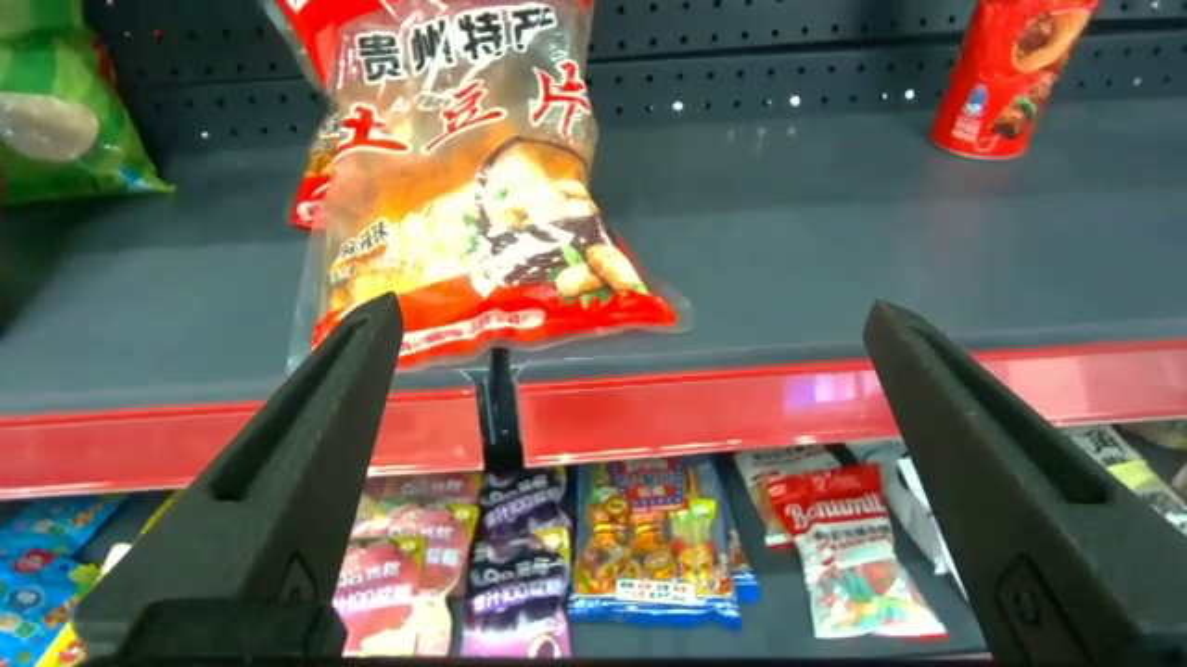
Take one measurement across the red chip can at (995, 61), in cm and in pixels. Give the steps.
Real size ≈ 6.7 cm
Endpoints: (963, 46), (1052, 89)
Apparent size = √((1052 - 963)² + (89 - 46)²) = 99 px
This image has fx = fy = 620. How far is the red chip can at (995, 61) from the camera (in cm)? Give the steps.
Depth = focal length × real size / apparent size = 620 × 6.7 / 99 = 42.0 cm
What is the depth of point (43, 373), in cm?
30.7
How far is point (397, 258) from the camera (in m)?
0.293
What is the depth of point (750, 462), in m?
0.736
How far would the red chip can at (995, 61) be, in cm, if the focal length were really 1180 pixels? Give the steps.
Depth = focal length × real size / apparent size = 1180 × 6.7 / 99 = 79.9 cm
